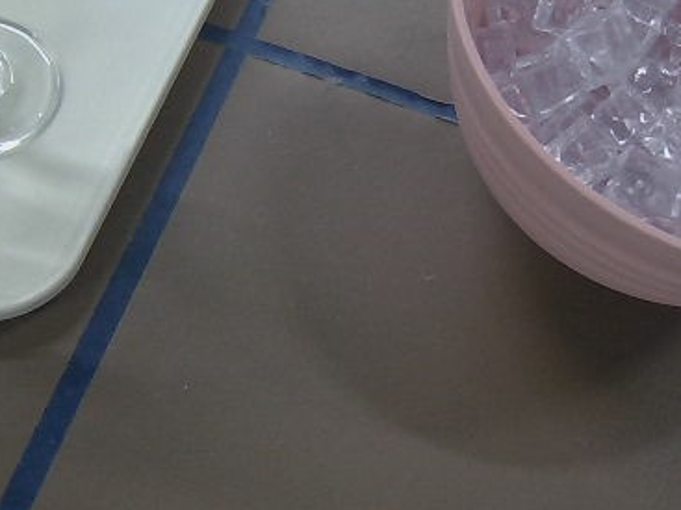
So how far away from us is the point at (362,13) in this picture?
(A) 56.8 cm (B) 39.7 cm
(B)
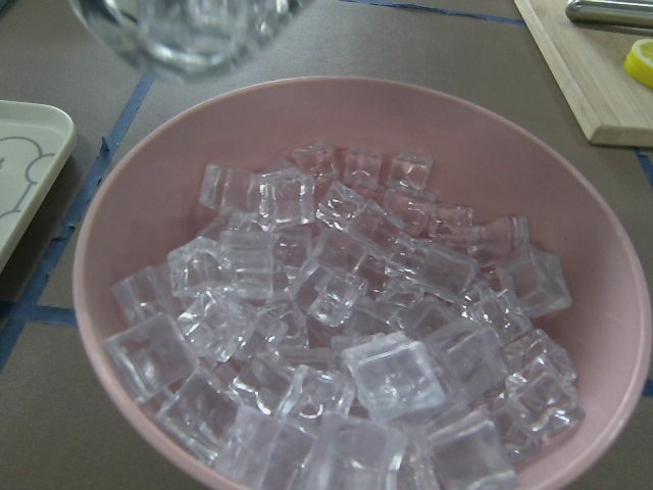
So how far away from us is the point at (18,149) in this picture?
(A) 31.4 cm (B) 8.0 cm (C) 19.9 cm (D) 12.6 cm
(A)
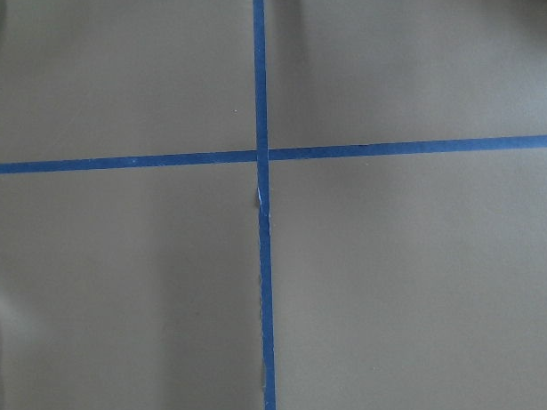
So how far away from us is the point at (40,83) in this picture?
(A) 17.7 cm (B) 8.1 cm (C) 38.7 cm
(C)
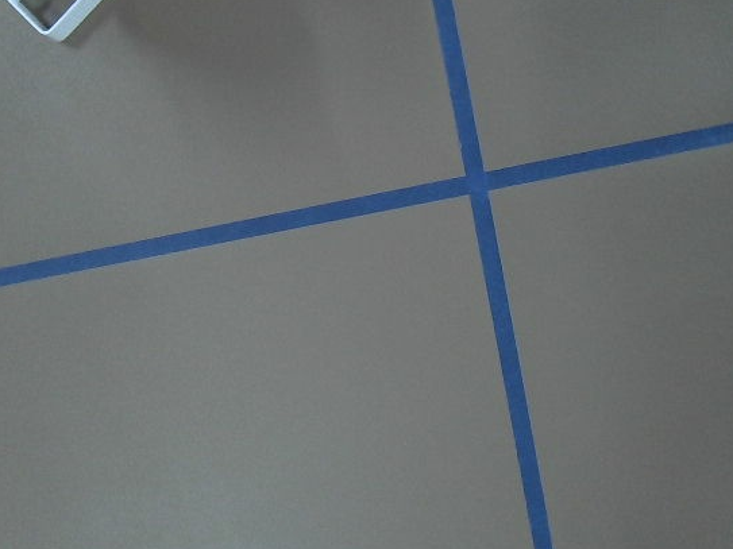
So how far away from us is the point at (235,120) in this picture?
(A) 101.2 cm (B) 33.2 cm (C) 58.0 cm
(B)
